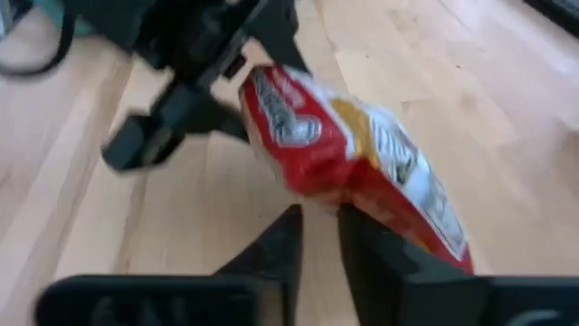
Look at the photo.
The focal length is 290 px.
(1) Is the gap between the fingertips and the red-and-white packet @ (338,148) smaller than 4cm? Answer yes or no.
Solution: Yes
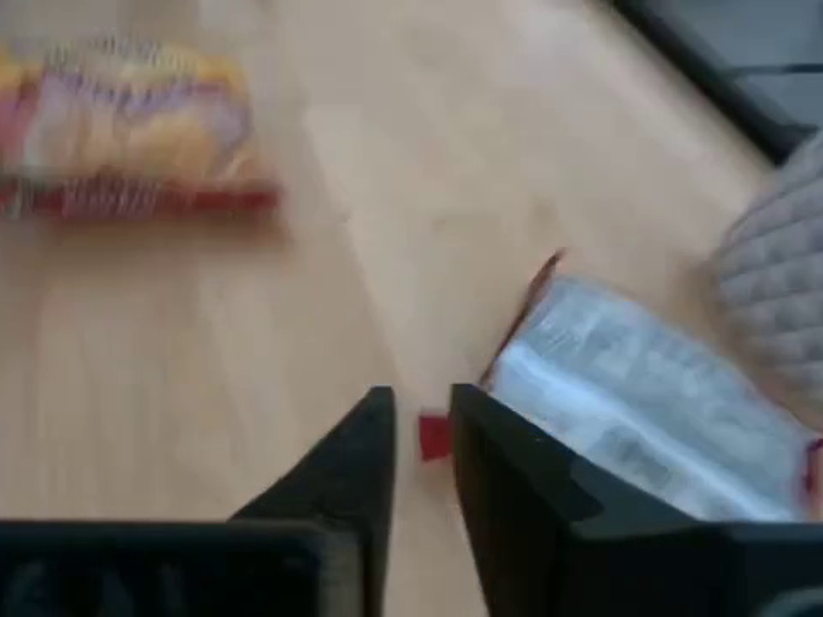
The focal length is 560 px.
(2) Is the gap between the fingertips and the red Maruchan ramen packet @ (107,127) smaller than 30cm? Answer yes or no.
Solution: Yes
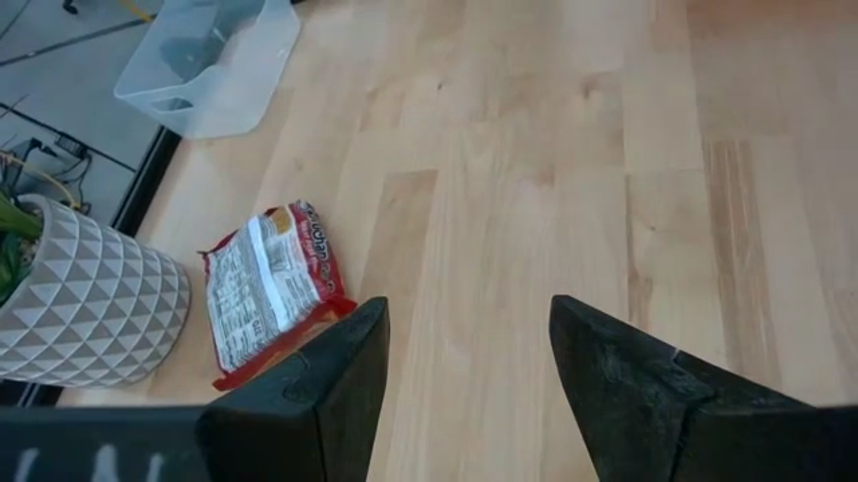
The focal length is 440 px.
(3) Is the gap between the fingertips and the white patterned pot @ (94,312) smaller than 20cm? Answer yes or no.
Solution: No
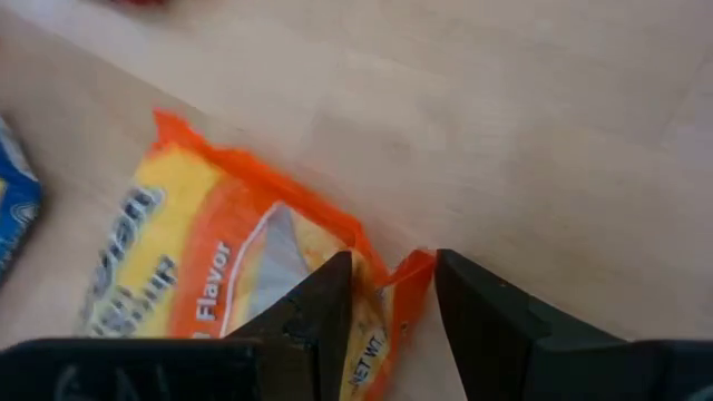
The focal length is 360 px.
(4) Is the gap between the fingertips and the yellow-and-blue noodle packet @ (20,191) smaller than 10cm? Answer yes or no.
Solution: No
